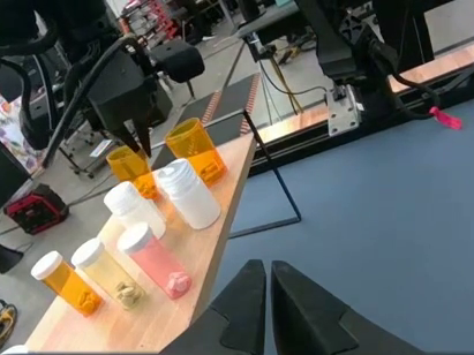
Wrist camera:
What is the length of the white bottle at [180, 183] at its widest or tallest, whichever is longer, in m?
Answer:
0.065
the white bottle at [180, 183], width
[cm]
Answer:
3.3
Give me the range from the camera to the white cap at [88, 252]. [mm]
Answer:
283
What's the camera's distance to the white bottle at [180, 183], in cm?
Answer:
32.5
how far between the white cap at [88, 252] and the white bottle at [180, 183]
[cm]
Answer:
9.5
